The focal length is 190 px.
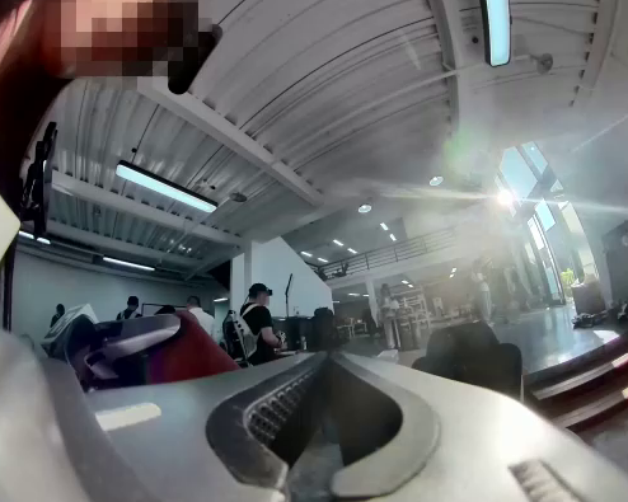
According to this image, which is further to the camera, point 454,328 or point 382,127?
point 382,127

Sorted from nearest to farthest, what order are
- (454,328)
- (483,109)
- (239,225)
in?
(454,328)
(483,109)
(239,225)

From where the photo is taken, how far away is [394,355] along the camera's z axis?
1489 millimetres

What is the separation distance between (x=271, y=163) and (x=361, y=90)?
3.811ft

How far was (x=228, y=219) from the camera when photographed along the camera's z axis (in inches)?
129.80

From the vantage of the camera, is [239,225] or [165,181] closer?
[165,181]

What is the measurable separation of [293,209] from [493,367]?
301.9 centimetres

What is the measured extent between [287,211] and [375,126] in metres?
1.852

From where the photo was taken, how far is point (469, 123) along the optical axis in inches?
58.13

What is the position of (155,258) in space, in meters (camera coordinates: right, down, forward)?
(-3.850, 0.147, 4.037)

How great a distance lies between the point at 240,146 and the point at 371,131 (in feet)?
4.495

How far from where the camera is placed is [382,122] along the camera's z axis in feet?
5.751

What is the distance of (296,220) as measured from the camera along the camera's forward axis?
3.050 m

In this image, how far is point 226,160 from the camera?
2121 millimetres

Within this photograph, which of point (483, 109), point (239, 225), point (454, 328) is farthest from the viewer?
point (239, 225)

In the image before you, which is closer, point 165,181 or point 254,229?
point 165,181

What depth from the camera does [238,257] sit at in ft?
13.948

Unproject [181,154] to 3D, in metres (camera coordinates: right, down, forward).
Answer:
(-1.552, -1.117, 1.907)

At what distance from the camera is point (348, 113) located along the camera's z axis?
5.458 feet

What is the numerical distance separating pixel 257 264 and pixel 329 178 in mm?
2073

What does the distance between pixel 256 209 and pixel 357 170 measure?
1.709m

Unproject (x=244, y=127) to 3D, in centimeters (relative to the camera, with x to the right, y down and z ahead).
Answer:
(-71.6, -123.9, 173.6)

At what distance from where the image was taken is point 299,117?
5.563 ft
